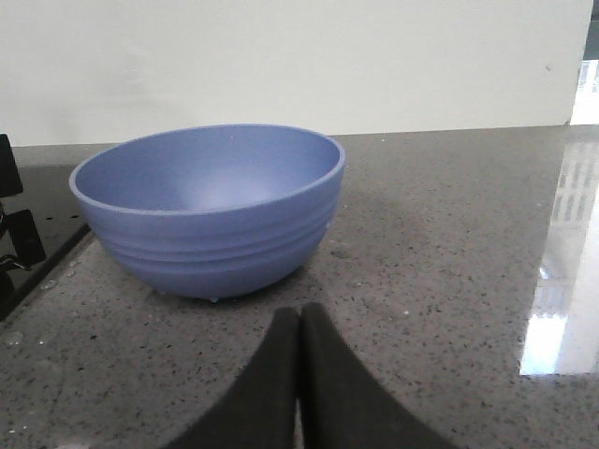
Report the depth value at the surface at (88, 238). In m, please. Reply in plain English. In camera coordinates, the surface at (88, 238) has a depth of 0.339m.
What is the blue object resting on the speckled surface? It is a bowl.
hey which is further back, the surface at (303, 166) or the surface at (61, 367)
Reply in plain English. Seen from the camera, of the surface at (303, 166) and the surface at (61, 367) the further one is the surface at (303, 166).
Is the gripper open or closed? The gripper is closed.
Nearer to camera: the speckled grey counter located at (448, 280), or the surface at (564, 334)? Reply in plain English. For the speckled grey counter located at (448, 280) versus the surface at (564, 334), closer to the camera is the surface at (564, 334).
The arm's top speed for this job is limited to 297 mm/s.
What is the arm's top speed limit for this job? The arm's top speed limit is 297 mm/s.
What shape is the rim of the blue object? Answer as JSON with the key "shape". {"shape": "round"}
